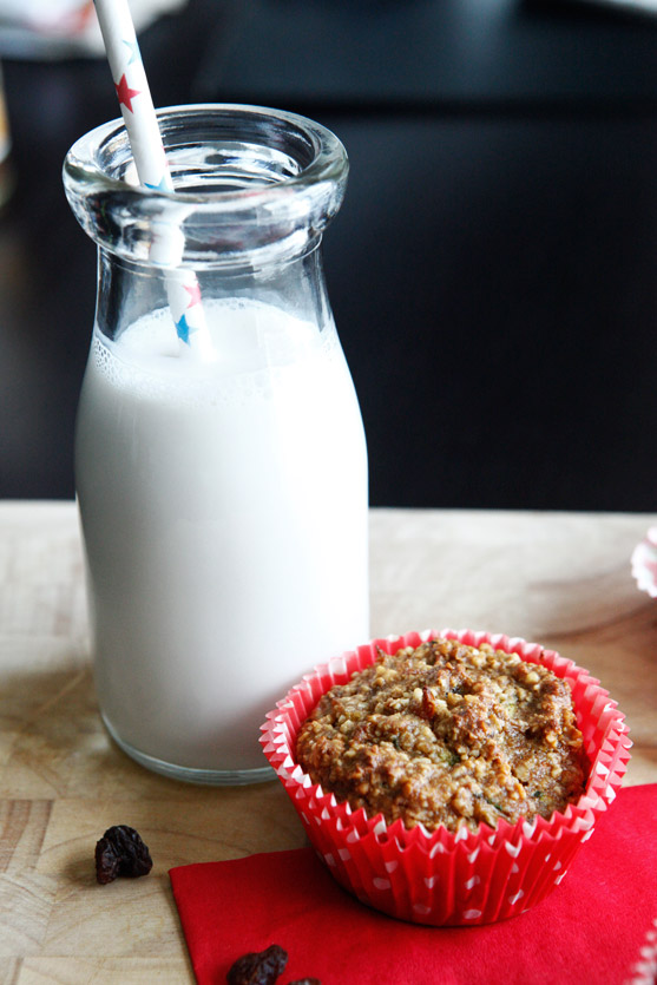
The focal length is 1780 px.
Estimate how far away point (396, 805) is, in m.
0.33
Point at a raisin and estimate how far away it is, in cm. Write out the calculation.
Location: (122, 854)
Opposite edges: (96, 868), (143, 844)
Span in the image = √((143 − 96)² + (868 − 844)²) = 53 px
Real span ≈ 1.1 cm
Distance from the camera = focal length × real span ÷ span in the image = 1780 × 1.1 ÷ 53 = 36.9 cm
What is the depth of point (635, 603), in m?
0.44
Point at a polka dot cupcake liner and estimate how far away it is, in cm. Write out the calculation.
Location: (441, 853)
Opposite edges: (296, 811), (615, 796)
Span in the image = √((615 − 296)² + (811 − 796)²) = 319 px
Real span ≈ 6.0 cm
Distance from the camera = focal length × real span ÷ span in the image = 1780 × 6.0 ÷ 319 = 33.5 cm
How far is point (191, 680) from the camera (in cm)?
37.0
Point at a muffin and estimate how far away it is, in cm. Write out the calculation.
Location: (462, 832)
Opposite edges: (282, 782), (625, 768)
Span in the image = √((625 − 282)² + (782 − 768)²) = 343 px
Real span ≈ 6.5 cm
Distance from the camera = focal length × real span ÷ span in the image = 1780 × 6.5 ÷ 343 = 33.7 cm
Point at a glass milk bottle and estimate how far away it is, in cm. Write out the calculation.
Location: (215, 440)
Opposite edges: (215, 780), (219, 105)
Span in the image = √((219 − 215)² + (780 − 105)²) = 675 px
Real span ≈ 13.6 cm
Distance from the camera = focal length × real span ÷ span in the image = 1780 × 13.6 ÷ 675 = 35.9 cm
